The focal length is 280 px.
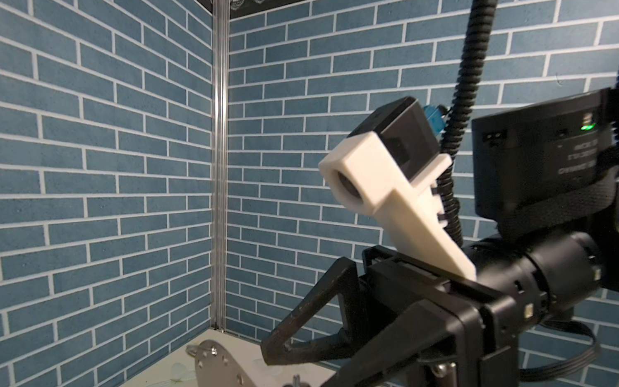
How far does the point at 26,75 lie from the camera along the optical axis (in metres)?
0.428

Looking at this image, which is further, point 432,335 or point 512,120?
point 512,120

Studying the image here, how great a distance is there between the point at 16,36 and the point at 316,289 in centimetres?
57.1

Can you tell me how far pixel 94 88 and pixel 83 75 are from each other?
2.4 cm

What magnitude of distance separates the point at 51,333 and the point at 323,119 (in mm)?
689

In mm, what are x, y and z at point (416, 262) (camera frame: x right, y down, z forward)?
(59, 37, 156)

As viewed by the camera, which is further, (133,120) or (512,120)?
(133,120)

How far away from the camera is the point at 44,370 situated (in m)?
0.428

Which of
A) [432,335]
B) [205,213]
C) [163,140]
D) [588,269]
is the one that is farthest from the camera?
[205,213]

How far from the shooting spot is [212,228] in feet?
2.724

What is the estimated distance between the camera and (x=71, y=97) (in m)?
0.483

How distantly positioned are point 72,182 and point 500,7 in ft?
2.741

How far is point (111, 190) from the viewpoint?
54.5cm

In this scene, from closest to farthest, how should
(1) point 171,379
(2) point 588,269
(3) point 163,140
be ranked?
(2) point 588,269
(1) point 171,379
(3) point 163,140

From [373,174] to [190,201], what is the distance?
2.367 ft

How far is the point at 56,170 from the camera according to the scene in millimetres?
458

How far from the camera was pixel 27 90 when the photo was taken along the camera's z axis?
42.8cm

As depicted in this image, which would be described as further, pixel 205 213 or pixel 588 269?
pixel 205 213

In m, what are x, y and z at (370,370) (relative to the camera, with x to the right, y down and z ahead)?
(0.026, 0.071, 0.111)

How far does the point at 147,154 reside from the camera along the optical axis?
24.43 inches

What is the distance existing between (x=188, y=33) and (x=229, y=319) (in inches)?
29.68

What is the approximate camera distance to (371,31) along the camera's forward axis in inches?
26.55

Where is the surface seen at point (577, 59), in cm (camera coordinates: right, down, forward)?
(46.0, -21.1, 55.0)
